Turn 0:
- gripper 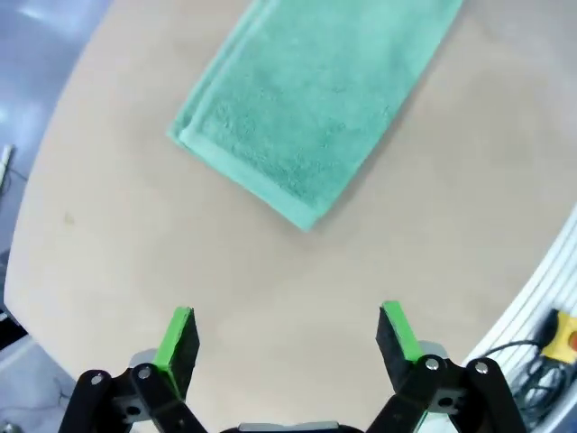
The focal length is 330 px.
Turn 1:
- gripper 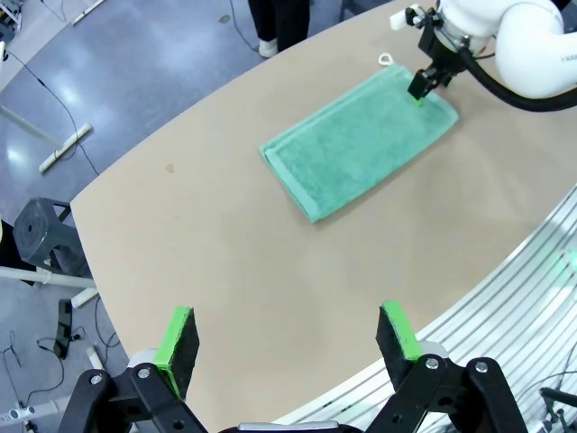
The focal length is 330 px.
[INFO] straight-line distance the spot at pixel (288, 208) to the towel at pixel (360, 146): 174 mm.
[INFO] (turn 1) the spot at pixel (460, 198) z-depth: 522 mm.
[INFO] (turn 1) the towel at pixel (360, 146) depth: 569 mm.
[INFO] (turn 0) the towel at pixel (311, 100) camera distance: 297 mm.
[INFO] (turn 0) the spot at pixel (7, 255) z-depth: 1005 mm.
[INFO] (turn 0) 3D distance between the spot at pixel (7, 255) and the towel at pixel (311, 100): 1420 mm.
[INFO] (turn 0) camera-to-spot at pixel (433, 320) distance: 321 mm.
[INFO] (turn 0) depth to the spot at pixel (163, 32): 300 mm.
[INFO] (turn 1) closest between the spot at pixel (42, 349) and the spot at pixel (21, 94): The spot at pixel (42, 349).
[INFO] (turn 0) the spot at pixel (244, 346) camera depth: 352 mm.
